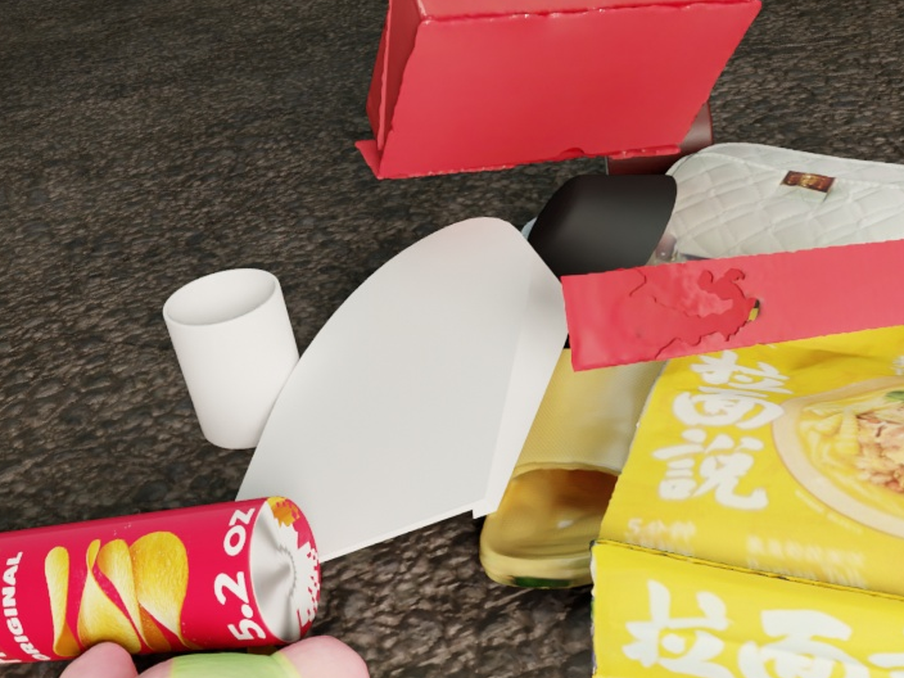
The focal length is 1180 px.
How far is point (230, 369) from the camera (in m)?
0.73
